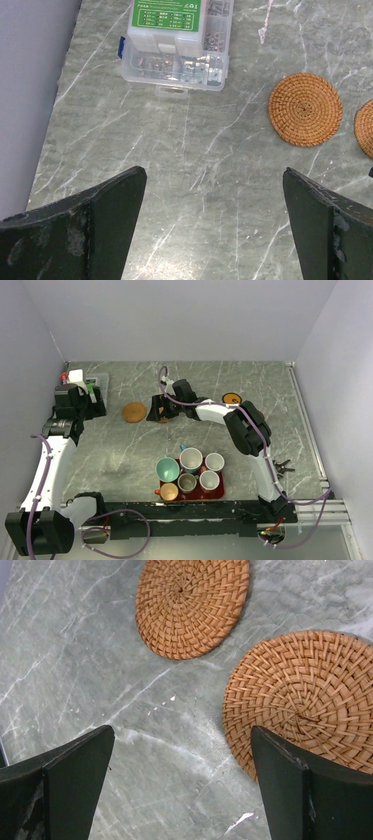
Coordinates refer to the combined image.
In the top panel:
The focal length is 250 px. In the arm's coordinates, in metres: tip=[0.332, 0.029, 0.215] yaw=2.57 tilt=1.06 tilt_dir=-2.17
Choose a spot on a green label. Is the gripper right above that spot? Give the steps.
Green label: at (168, 16)
Going straight down, the gripper lands at: (211, 180)
Offset right in the image ≈ -0.053 m
Offset up in the image ≈ 0.181 m
Image right, in the arm's axes = (cos(yaw), sin(yaw)) = (cos(2.57), sin(2.57)) = (-0.841, 0.541)
Image up, in the arm's axes = (-sin(yaw), cos(yaw)) = (-0.541, -0.841)
Move = offset right × image right + offset up × image up = -0.053 × (-0.841, 0.541) + 0.181 × (-0.541, -0.841) = (-0.053, -0.181) m
Goal = tip + move = (0.332, 0.029) + (-0.053, -0.181) = (0.279, -0.152) m
Length of the move = √((-0.053)² + (-0.181)²) = 0.189 m
Lined up (within 0.02 m)? 0.189 ≥ 0.02, so no
